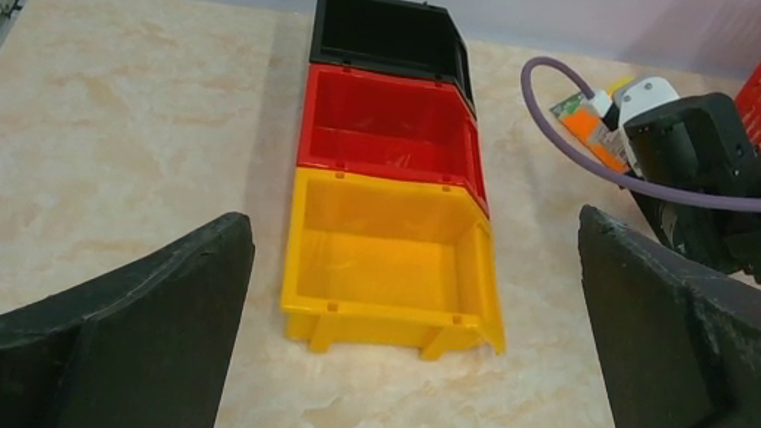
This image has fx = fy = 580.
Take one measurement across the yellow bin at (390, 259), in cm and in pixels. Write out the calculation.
Actual size ≈ 12.5 cm
Edges: (391, 343), (407, 181)
Size in the image = √((407 − 391)² + (343 − 181)²) = 163 px
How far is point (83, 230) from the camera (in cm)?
45.9
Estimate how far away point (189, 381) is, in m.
0.108
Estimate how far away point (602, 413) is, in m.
0.468
